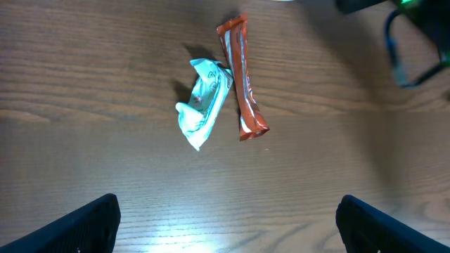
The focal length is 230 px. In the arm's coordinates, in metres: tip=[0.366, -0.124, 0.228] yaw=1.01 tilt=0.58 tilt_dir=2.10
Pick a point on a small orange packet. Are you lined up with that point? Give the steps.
Small orange packet: at (232, 31)
Where the gripper would land: (176, 158)
Gap right in the picture ≈ 0.069 m
Gap up in the picture ≈ 0.178 m
Picture right, in the arm's axes = (cos(yaw), sin(yaw)) = (cos(1.01), sin(1.01)) = (0.532, 0.847)
Picture up, in the arm's axes = (-sin(yaw), cos(yaw)) = (-0.847, 0.532)
Move = gap right · picture right + gap up · picture up = 0.069 · (0.532, 0.847) + 0.178 · (-0.847, 0.532) = (-0.114, 0.153) m
Goal = tip + move = (0.366, -0.124) + (-0.114, 0.153) = (0.252, 0.029) m
Length of the move = √((-0.114)² + 0.153²) = 0.191 m
Lined up (within 0.02 m)? 0.191 ≥ 0.02, so no
